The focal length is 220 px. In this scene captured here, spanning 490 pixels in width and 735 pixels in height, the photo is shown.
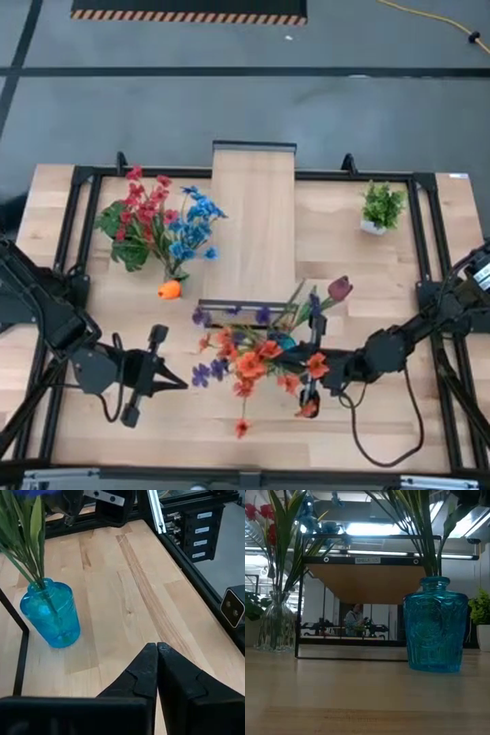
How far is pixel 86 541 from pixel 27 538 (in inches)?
14.48

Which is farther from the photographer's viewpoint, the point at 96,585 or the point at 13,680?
the point at 96,585

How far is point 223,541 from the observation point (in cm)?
213.3

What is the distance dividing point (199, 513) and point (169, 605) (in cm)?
41.8

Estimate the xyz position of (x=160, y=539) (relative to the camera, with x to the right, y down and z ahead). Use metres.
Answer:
(0.094, -0.181, 0.547)

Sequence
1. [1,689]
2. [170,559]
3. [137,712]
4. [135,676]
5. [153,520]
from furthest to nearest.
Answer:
[153,520], [170,559], [1,689], [135,676], [137,712]

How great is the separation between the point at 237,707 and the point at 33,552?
0.829 feet

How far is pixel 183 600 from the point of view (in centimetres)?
37.9

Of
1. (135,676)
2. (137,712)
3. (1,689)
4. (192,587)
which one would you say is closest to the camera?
(137,712)

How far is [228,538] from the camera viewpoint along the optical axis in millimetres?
2155

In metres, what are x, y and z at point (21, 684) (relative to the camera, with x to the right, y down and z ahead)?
(-0.138, 0.098, 0.302)

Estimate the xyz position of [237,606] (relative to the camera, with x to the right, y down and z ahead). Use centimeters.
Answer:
(15.3, -0.9, 28.8)

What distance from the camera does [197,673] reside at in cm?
7.0

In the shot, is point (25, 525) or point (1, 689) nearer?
point (25, 525)

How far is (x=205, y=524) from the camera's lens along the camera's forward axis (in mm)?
671

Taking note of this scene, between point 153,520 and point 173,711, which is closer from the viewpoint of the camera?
point 173,711

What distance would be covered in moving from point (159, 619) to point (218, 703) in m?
0.315

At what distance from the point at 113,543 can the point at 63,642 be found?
32.2cm

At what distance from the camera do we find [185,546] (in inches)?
28.09

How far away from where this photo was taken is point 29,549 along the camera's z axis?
0.239 meters

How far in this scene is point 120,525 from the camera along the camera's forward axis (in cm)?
28.9

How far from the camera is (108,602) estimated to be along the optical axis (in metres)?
0.399

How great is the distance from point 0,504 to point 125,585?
26.0cm
